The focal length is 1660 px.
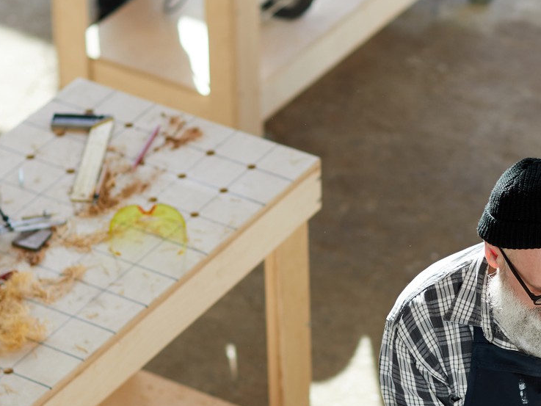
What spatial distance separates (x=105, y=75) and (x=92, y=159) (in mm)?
1520

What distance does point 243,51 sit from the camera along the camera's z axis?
15.7 feet

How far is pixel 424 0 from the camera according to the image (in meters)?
6.02

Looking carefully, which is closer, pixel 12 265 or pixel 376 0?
pixel 12 265

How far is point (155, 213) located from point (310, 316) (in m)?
1.25

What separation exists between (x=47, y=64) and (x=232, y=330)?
1473 millimetres

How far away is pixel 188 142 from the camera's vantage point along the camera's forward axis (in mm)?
3686

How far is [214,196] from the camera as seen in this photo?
352 cm

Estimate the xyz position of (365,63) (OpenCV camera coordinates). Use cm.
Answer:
(32, -48, 570)

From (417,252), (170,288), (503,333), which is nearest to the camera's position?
(503,333)

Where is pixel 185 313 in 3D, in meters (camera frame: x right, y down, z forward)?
(-0.17, 0.22, 3.35)

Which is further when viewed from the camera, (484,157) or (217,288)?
(484,157)

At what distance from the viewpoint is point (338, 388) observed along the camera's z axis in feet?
14.4

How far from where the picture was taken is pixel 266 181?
11.7 ft

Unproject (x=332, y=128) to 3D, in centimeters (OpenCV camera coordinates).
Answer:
(20, -24, 538)

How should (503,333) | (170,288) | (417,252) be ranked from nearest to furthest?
(503,333) < (170,288) < (417,252)

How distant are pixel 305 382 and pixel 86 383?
0.87m

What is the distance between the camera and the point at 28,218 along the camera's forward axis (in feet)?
11.4

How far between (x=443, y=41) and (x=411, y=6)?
28 centimetres

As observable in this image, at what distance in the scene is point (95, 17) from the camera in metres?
5.78

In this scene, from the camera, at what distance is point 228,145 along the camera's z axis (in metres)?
3.67

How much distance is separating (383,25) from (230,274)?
7.98 feet

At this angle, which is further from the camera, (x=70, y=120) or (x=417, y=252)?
(x=417, y=252)
